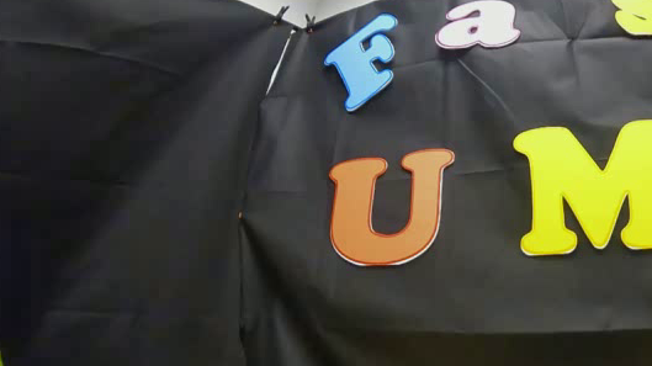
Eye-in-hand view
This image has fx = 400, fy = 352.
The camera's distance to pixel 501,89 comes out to 75.3 cm.
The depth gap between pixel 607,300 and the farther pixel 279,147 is 55.3 cm.
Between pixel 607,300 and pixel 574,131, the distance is 36.9 cm.
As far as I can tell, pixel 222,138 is 106.9 cm from the camera.
